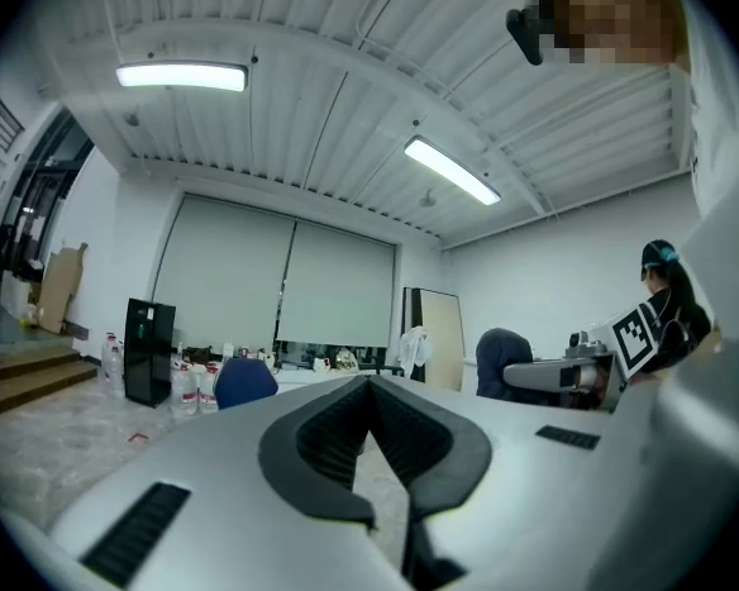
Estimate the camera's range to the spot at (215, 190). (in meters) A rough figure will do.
About 1.97 m
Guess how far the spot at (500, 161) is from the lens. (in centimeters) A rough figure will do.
About 133 cm
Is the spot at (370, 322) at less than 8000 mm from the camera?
Yes
